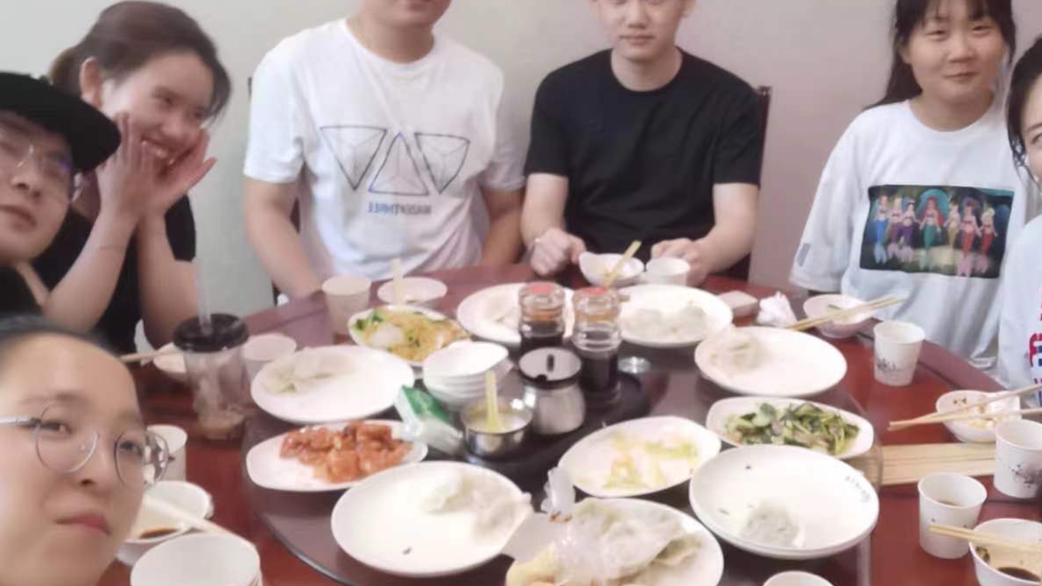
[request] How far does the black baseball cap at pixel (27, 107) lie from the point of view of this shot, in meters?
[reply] I'd estimate 1.282 m.
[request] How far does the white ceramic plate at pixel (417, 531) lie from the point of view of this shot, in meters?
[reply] I'd estimate 1.194 m.
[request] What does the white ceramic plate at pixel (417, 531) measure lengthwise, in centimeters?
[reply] Looks like 20.3 cm.
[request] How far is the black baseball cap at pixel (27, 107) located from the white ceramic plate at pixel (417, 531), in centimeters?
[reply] About 65.2 cm.
